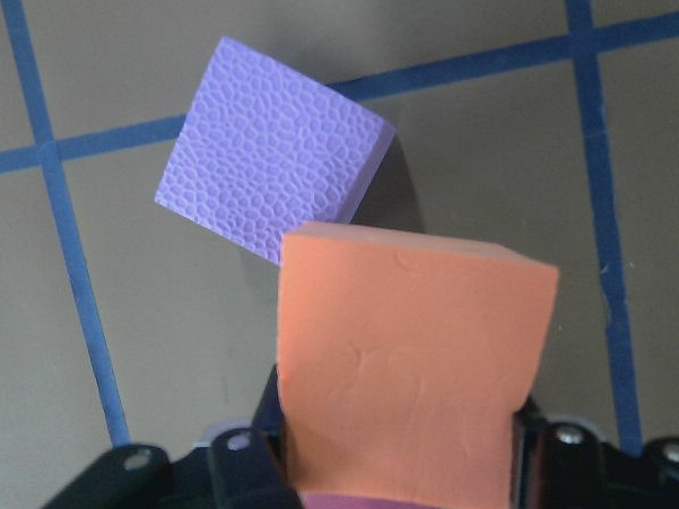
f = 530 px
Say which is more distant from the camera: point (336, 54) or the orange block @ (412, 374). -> Point (336, 54).
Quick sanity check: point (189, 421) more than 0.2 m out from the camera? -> Yep.
